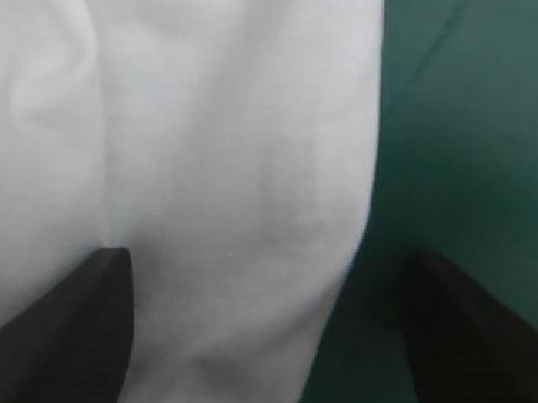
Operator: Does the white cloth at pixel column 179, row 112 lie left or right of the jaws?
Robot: left
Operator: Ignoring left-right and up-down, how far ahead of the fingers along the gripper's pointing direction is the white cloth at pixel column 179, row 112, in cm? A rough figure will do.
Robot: about 1 centimetre
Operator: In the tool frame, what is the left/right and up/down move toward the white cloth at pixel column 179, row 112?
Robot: 1.8 cm to the left, 3.5 cm up
